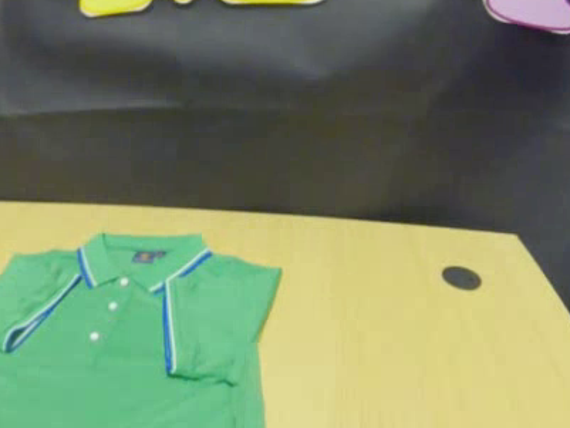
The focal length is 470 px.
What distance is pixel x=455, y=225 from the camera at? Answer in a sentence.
The z-distance from the camera to pixel x=455, y=225 is 690 mm.

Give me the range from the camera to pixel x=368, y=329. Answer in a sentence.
The distance between the lens and pixel x=368, y=329 is 456 mm.

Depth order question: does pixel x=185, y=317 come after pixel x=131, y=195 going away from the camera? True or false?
False

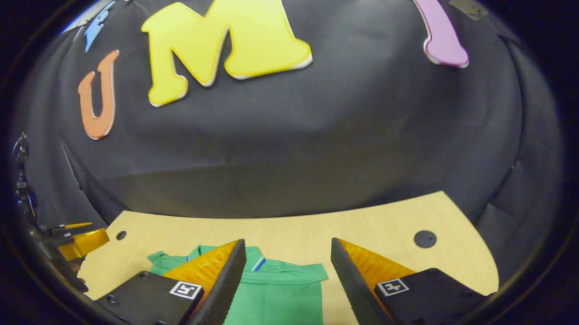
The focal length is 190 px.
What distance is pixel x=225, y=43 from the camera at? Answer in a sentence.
The z-distance from the camera to pixel x=225, y=43 is 244 mm.

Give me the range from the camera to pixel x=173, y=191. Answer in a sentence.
The distance between the lens and pixel x=173, y=191 is 400 mm.

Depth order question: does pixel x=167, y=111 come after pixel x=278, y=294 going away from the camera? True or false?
True

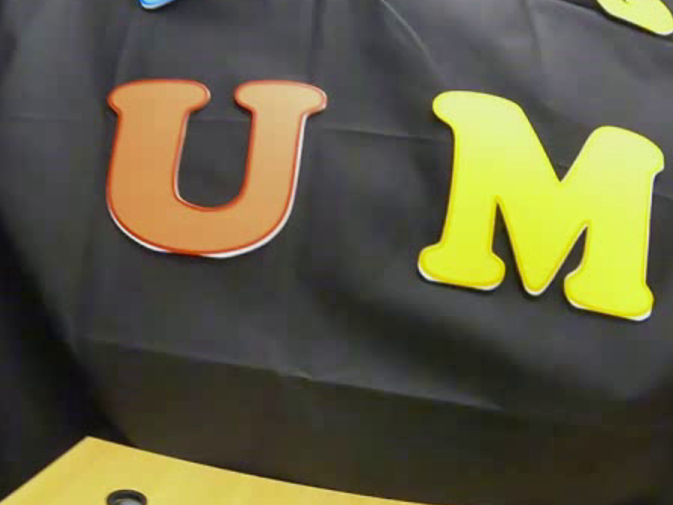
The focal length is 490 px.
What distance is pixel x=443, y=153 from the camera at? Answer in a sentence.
The z-distance from the camera to pixel x=443, y=153 is 623 mm.

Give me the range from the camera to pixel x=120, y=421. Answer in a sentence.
The distance between the lens and pixel x=120, y=421 is 615 mm.

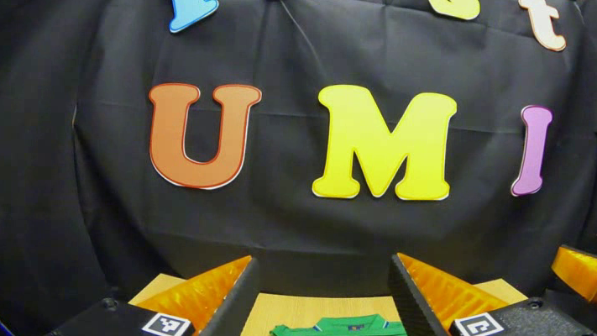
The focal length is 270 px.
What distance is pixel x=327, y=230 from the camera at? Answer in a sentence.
The z-distance from the camera to pixel x=327, y=230 is 623 mm.

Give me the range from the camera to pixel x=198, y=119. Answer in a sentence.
The distance between the lens and pixel x=198, y=119 is 634 mm.

